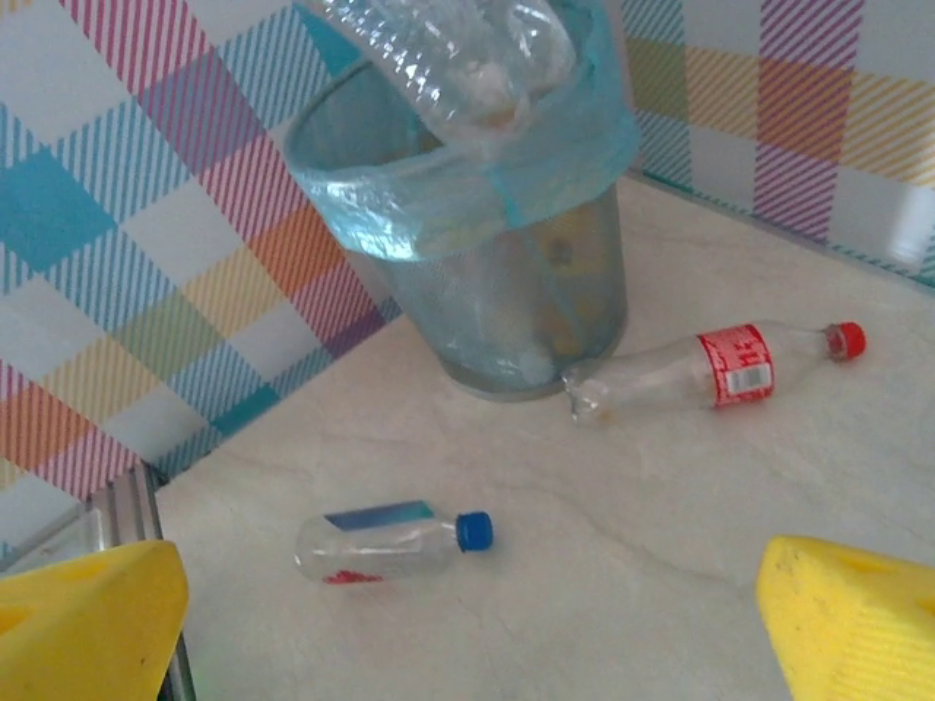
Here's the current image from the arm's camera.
**Question:** Can you see if the blue-capped bottle is left of the fingertips? Answer yes or no.
**Answer:** yes

**Question:** From the fingertips, how far forward (along the gripper axis) is the blue-capped bottle in inches?
**Answer:** 11.1 inches

